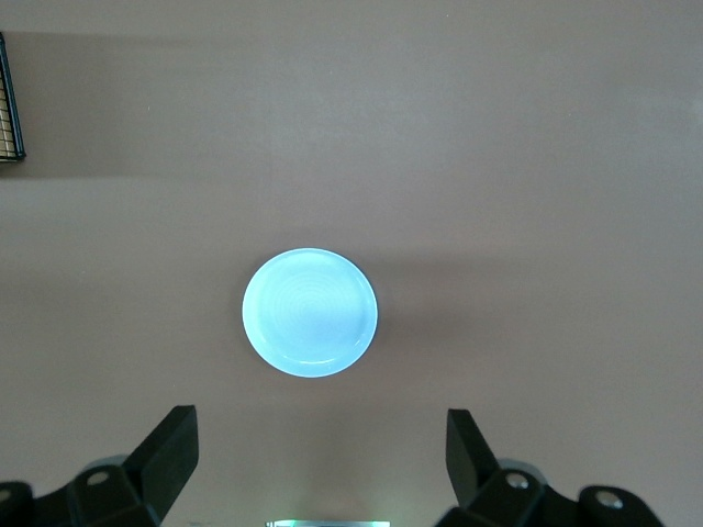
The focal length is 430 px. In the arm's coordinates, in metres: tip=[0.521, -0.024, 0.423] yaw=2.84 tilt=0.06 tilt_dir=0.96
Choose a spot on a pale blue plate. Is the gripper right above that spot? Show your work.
Pale blue plate: at (309, 306)
Where the gripper would land: (348, 255)
Offset right in the image: about -0.057 m
Offset up in the image: about -0.072 m
Image right, in the arm's axes = (cos(yaw), sin(yaw)) = (cos(2.84), sin(2.84)) = (-0.955, 0.297)
Image up, in the arm's axes = (-sin(yaw), cos(yaw)) = (-0.297, -0.955)
Move = offset right * image right + offset up * image up = -0.057 * (-0.955, 0.297) + (-0.072) * (-0.297, -0.955) = (0.076, 0.052) m
Goal = tip + move = (0.521, -0.024) + (0.076, 0.052) = (0.597, 0.028) m
Distance to move = sqrt(0.076^2 + 0.052^2) = 0.092 m
Lined up (within 0.02 m)? 0.092 >= 0.02, so no
